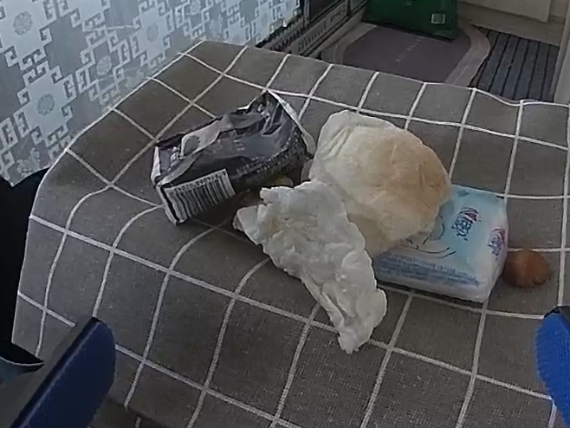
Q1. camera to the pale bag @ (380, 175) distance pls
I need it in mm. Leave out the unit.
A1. 223

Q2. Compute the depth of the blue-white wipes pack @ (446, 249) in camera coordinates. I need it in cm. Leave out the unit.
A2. 21.6

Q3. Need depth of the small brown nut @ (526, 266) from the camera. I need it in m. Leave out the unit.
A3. 0.218

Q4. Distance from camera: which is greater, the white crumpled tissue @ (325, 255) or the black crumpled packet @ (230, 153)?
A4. black crumpled packet

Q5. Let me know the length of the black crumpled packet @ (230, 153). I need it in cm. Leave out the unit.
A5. 7.1

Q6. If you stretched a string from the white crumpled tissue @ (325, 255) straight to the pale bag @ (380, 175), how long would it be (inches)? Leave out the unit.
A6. 1.8

